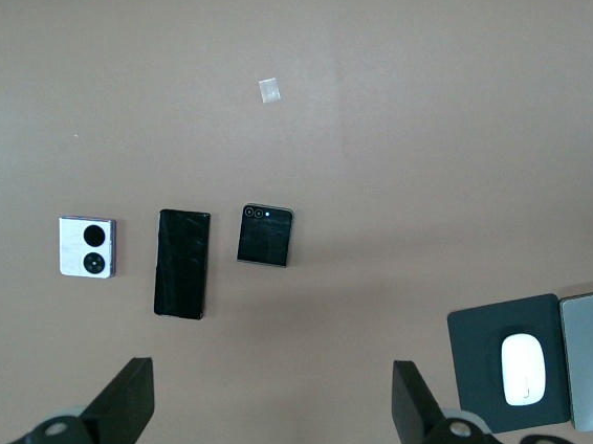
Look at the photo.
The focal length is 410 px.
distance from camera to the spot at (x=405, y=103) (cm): 55
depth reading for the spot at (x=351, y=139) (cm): 56
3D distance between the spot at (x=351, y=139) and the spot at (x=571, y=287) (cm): 38
